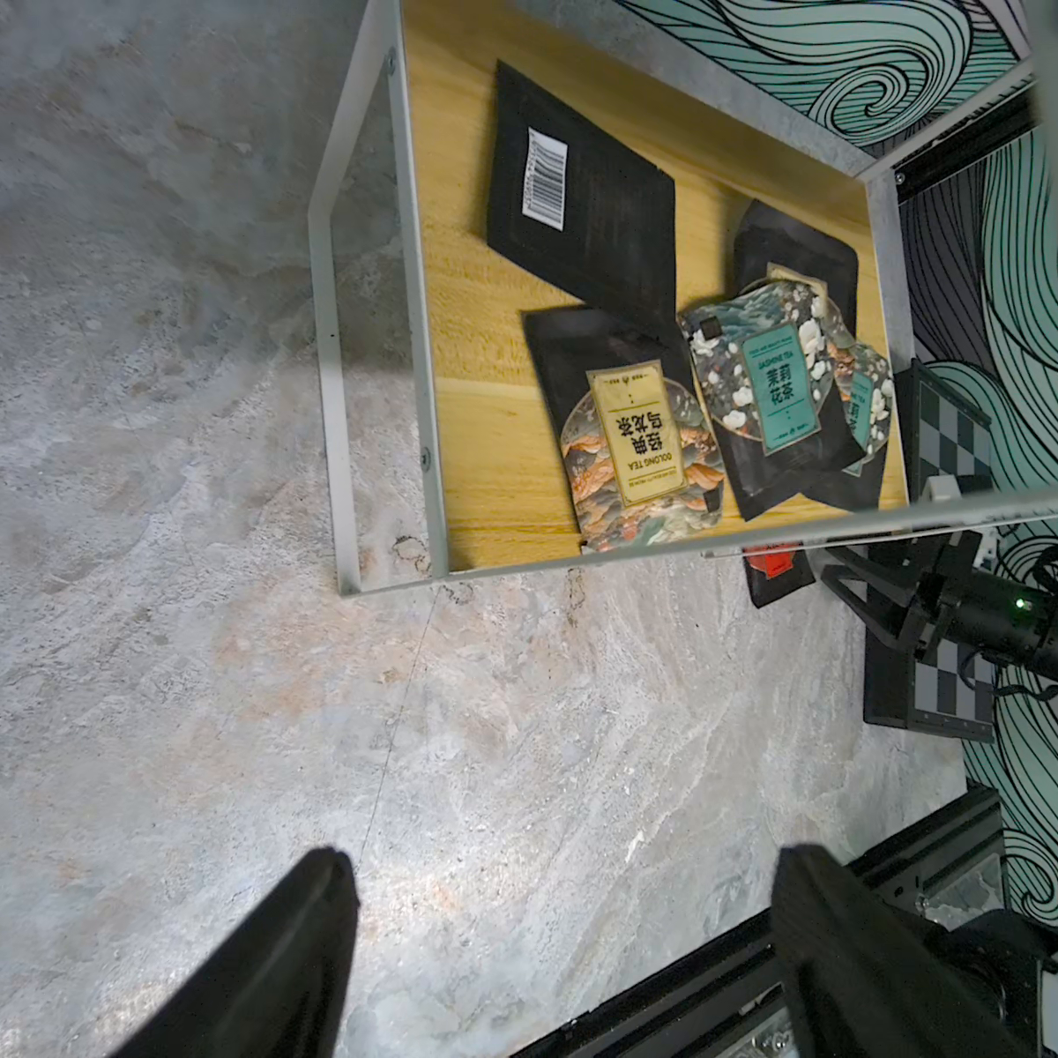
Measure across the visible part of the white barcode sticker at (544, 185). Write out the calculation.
Actual span: about 3.3 cm
Opposite edges: (542, 222), (548, 136)
Span in pixels = sqrt((548 - 542)^2 + (222 - 136)^2) = 86 px
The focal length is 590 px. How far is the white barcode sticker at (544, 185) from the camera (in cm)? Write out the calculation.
Distance from the camera = focal length * actual span / span in pixels = 590 * 3.3 / 86 = 22.6 cm
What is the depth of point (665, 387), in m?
0.246
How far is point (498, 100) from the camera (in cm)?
21.2
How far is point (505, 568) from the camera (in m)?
0.185
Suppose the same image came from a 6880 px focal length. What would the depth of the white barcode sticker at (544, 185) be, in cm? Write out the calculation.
Distance from the camera = focal length * actual span / span in pixels = 6880 * 3.3 / 86 = 264.0 cm
